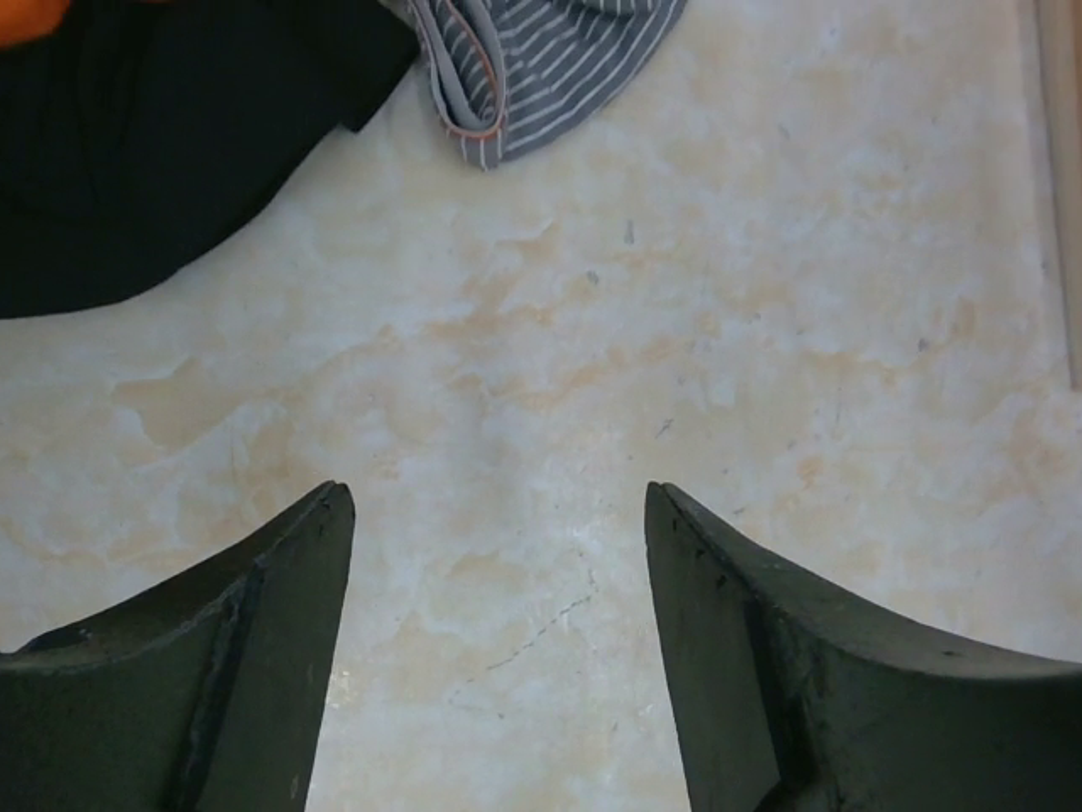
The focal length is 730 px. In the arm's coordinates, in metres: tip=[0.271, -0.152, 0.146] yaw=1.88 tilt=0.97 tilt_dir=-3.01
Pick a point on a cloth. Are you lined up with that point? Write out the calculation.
Cloth: pixel (531, 60)
Going straight down, the gripper lands at: (408, 484)
Error right in the image: about 0.042 m
Error up in the image: about 0.161 m
Image right, in the arm's axes = (cos(yaw), sin(yaw)) = (cos(1.88), sin(1.88)) = (-0.304, 0.953)
Image up, in the arm's axes = (-sin(yaw), cos(yaw)) = (-0.953, -0.304)
Move = error right * image right + error up * image up = 0.042 * (-0.304, 0.953) + 0.161 * (-0.953, -0.304) = (-0.166, -0.009) m
Goal = tip + move = (0.271, -0.152) + (-0.166, -0.009) = (0.105, -0.161) m
Distance to move = sqrt((-0.166)^2 + (-0.009)^2) = 0.166 m
Lined up (within 0.02 m)? 0.166 >= 0.02, so no
